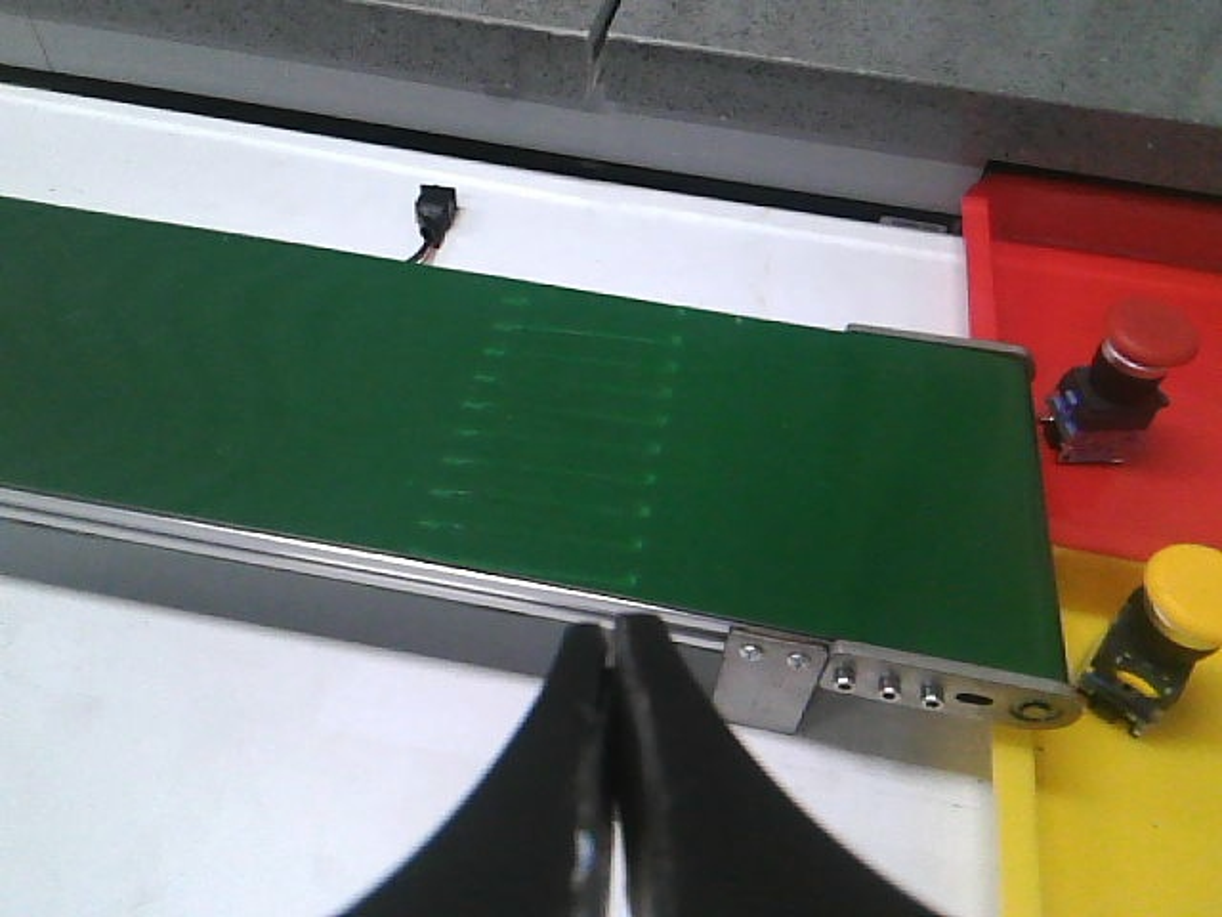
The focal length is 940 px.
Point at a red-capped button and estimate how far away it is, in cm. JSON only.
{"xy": [1152, 333], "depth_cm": 39.5}
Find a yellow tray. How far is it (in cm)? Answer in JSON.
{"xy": [1110, 822], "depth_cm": 34.2}
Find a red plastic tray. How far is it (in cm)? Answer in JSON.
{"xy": [1058, 249], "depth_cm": 54.6}
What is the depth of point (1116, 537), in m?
0.386
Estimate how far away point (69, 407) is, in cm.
36.0
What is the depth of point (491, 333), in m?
0.393
